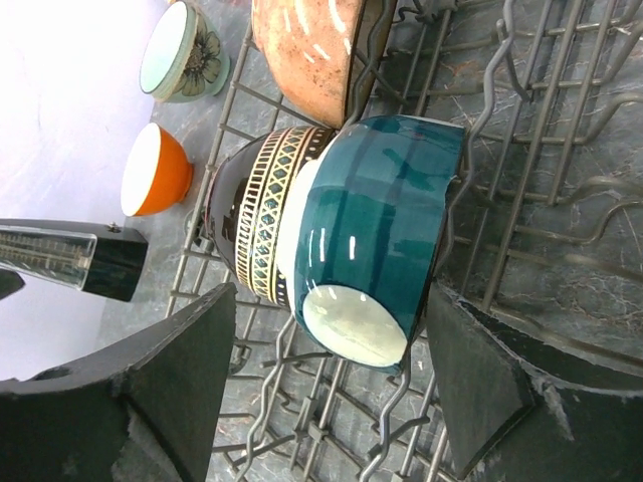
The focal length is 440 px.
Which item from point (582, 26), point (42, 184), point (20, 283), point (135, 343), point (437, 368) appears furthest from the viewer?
point (42, 184)

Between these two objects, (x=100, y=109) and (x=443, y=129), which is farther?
(x=100, y=109)

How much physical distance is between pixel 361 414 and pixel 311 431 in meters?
0.040

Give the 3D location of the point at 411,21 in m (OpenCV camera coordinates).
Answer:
(0.063, -0.154, 0.302)

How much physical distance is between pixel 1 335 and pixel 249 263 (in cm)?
68.8

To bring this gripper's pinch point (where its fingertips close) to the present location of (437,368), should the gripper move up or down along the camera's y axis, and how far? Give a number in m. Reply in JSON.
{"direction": "down", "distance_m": 0.021}

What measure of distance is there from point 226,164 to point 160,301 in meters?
0.348

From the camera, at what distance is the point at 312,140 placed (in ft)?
0.763

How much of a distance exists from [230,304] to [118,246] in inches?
20.75

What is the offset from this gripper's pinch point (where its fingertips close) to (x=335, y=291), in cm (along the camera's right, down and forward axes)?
(0.2, 0.0, 0.1)

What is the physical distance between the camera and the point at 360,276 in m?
0.145

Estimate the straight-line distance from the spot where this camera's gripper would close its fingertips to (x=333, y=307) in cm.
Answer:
0.7

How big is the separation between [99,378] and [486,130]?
22.7 centimetres

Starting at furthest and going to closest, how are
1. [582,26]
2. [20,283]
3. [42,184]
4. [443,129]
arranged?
[42,184] → [20,283] → [582,26] → [443,129]

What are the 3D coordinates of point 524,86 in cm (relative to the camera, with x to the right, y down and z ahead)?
(10.7, -8.1, 22.4)

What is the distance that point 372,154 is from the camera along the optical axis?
15.3cm

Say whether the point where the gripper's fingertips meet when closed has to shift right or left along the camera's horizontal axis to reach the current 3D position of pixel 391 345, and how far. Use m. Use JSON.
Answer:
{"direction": "right", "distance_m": 0.022}

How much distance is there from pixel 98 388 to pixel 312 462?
25.5cm

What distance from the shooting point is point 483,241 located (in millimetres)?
225

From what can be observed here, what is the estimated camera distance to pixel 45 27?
70.7 centimetres

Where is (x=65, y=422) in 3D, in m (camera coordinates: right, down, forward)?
(-0.032, 0.023, 0.055)

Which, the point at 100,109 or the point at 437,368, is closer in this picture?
the point at 437,368

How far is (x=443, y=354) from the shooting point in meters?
0.121

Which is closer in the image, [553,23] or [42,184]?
[553,23]

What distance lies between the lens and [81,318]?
773 mm

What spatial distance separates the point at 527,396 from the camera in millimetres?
69

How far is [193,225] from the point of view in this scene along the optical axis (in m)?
0.290
